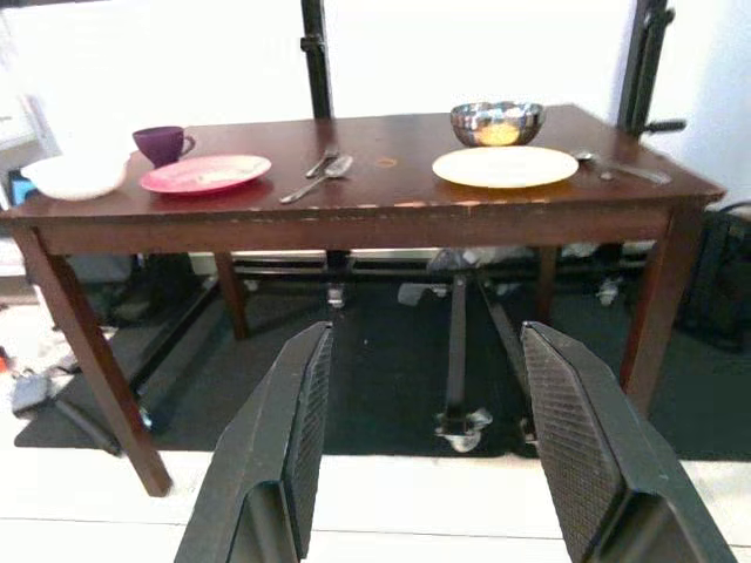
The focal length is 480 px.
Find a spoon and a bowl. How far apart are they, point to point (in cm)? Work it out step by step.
Spoon: at (337, 169), depth ≈ 74.1 cm
Bowl: at (484, 123), depth ≈ 72.5 cm
Gap in the image plane ≈ 23.6 cm
Depth gap = 74.1 − 72.5 = 1.6 cm
Distance = √(gap in the image plane² + depth gap²) = √(23.6² + 1.6²) = 23.7 cm
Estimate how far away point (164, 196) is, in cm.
70.7
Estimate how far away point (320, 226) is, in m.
0.641
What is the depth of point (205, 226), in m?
0.663
